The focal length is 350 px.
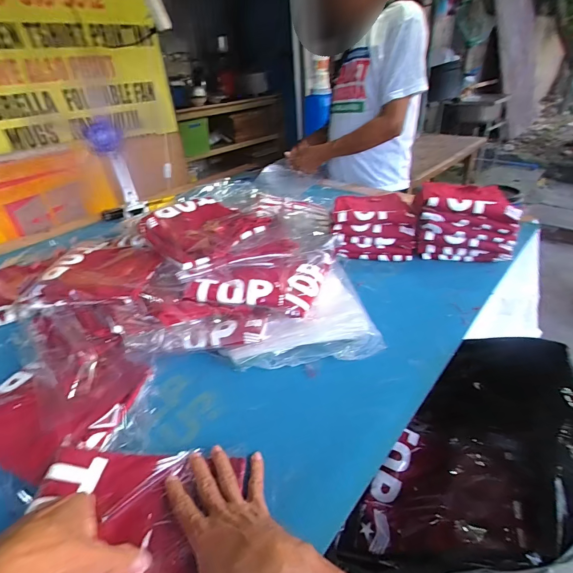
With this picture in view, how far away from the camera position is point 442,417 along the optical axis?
713mm

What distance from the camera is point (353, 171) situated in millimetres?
1302

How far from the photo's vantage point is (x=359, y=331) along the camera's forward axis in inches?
22.93

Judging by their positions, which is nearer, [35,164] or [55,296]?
[55,296]

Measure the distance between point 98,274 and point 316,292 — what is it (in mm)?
426

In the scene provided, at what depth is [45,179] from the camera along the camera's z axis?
3.965 ft

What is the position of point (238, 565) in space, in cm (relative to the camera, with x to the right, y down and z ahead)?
(-4.1, 24.2, 30.0)

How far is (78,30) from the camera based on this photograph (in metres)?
1.17

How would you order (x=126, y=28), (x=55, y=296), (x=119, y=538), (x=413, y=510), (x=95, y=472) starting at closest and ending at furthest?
1. (x=119, y=538)
2. (x=95, y=472)
3. (x=413, y=510)
4. (x=55, y=296)
5. (x=126, y=28)

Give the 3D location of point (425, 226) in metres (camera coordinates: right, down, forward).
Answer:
(0.310, -0.134, 0.774)

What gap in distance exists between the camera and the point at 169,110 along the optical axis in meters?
1.45

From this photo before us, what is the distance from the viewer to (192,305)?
0.62 m

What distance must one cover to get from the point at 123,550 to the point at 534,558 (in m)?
0.39

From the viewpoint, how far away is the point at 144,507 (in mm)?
386

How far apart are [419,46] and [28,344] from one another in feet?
4.17

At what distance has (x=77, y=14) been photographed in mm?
1149

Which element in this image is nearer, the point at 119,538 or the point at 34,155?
the point at 119,538

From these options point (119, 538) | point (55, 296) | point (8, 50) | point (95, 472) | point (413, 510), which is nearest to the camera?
point (119, 538)

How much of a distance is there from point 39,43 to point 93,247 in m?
0.85

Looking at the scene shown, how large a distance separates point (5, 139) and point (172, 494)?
4.190 feet

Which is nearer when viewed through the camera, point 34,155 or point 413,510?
point 413,510

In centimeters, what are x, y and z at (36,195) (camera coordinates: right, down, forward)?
(-86.8, -31.8, 120.6)

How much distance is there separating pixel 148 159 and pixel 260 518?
4.415 ft
